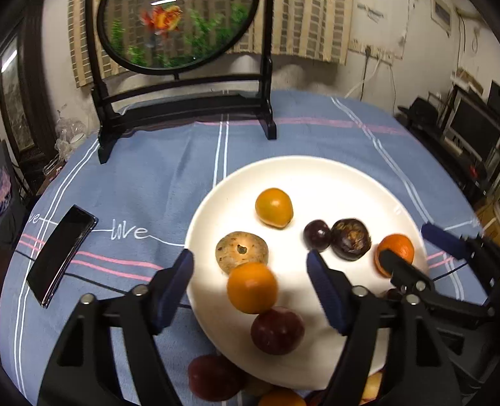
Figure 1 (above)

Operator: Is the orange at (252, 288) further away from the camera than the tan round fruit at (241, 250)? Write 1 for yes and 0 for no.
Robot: 0
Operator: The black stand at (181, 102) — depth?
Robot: roughly 33.5 cm
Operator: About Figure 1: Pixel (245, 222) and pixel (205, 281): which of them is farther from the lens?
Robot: pixel (245, 222)
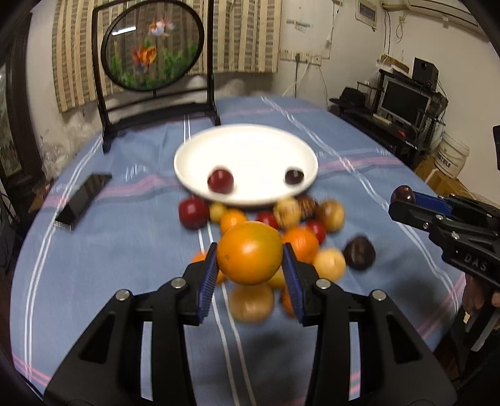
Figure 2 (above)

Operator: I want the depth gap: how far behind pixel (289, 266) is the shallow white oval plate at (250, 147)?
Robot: roughly 30.9 cm
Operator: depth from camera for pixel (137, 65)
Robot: roughly 36.7 cm
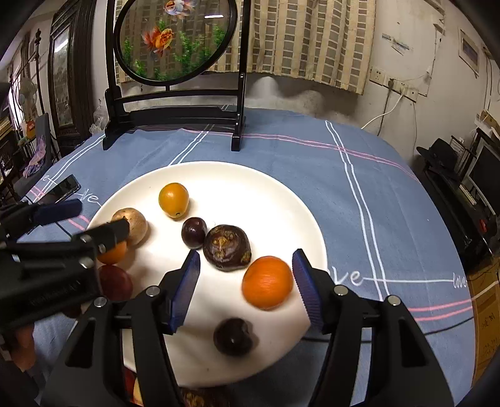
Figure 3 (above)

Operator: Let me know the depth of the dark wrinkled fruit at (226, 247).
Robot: roughly 16.7 cm
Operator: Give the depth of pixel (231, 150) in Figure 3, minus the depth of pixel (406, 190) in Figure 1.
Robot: 11.1 cm
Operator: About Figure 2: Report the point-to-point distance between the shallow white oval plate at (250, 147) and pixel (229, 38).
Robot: roughly 90.9 cm
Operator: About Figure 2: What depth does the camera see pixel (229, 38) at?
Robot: roughly 81.4 cm
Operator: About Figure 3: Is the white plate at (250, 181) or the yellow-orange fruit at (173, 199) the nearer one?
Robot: the yellow-orange fruit
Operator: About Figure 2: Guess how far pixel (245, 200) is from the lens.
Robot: roughly 24.4 cm
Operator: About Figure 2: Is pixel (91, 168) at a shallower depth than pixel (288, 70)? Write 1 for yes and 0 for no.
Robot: 1
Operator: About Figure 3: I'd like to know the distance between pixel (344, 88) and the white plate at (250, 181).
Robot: roughly 80.4 cm
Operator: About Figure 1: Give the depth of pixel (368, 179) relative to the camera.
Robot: roughly 22.5 cm
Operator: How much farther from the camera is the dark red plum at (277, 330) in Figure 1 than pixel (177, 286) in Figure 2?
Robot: 4.1 cm
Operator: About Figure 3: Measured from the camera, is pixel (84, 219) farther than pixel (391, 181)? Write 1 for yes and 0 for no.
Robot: 0
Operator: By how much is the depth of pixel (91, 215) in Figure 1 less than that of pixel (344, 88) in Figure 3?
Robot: 48.0 cm
